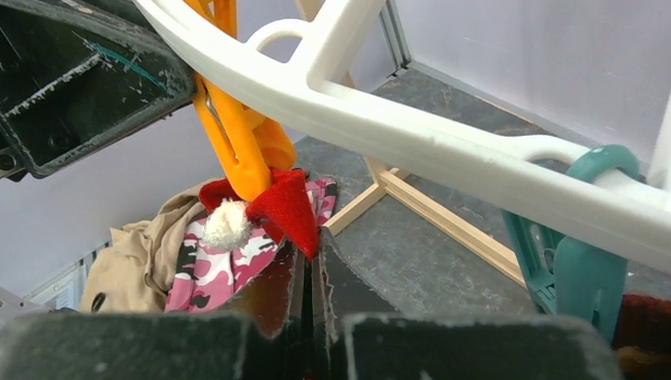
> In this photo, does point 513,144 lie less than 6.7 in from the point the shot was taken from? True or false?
true
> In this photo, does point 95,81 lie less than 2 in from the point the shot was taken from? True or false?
false
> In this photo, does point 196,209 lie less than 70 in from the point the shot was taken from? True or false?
true
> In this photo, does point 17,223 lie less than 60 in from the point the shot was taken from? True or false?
true
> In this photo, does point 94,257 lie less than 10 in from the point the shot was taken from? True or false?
false
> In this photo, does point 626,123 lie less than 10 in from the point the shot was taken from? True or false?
false
